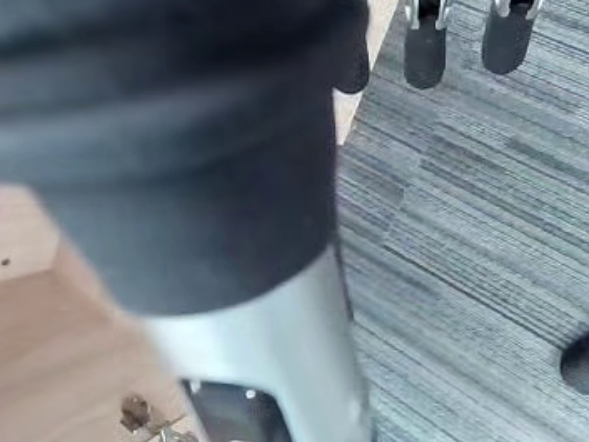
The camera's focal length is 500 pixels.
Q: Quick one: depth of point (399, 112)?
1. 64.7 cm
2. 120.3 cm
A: 1
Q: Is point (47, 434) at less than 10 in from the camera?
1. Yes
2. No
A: 2
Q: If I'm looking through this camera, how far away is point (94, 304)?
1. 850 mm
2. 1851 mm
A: 1
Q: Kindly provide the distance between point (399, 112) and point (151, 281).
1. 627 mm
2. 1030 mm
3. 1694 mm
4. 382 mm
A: 1
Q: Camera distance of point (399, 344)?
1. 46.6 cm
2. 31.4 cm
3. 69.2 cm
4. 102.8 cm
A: 3
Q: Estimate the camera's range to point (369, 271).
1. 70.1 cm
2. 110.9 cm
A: 1
